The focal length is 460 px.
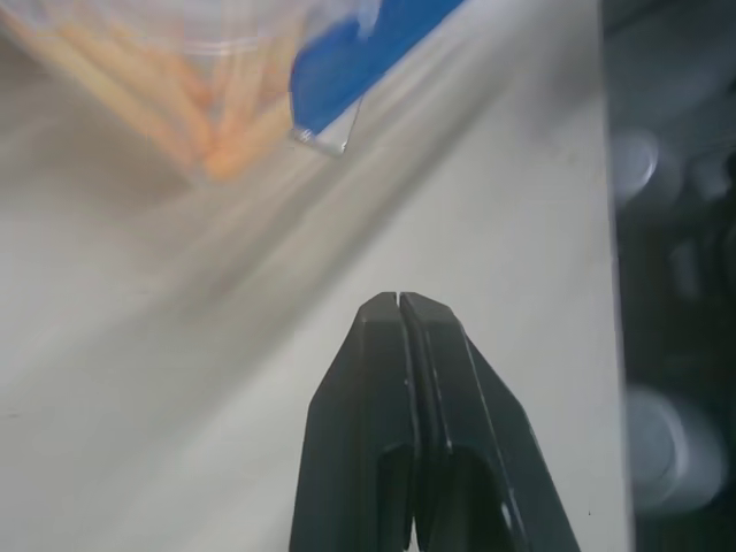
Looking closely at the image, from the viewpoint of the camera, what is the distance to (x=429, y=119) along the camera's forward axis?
0.838 feet

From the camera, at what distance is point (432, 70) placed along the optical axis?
269mm

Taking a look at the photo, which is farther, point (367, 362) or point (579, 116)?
point (579, 116)

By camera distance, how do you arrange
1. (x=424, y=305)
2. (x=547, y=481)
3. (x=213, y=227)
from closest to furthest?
(x=547, y=481), (x=424, y=305), (x=213, y=227)

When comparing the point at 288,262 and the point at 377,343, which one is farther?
the point at 288,262

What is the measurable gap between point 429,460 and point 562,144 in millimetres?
252

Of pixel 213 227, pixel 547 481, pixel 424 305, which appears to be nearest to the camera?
pixel 547 481

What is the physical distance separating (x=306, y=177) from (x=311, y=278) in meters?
0.053

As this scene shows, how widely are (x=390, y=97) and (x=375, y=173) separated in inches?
2.04

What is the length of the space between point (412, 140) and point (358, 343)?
7.72 inches

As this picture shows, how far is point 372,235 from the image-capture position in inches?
8.73

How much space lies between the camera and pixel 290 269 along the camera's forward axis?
20.7 cm

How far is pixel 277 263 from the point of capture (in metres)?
0.207

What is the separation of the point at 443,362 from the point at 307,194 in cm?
16.8

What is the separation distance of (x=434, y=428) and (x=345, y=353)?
0.020 meters

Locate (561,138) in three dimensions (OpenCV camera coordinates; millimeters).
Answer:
(115, -83, 267)

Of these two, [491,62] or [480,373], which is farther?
[491,62]

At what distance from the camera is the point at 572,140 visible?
0.878 feet

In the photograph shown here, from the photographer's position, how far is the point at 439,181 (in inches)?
9.50

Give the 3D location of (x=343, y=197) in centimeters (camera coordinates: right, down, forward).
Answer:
(-1.2, -4.0, 22.6)

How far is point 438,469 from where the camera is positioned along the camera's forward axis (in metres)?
0.061

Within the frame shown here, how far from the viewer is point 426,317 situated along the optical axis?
3.03 inches

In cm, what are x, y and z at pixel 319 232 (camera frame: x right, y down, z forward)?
(-2.3, -2.1, 21.7)
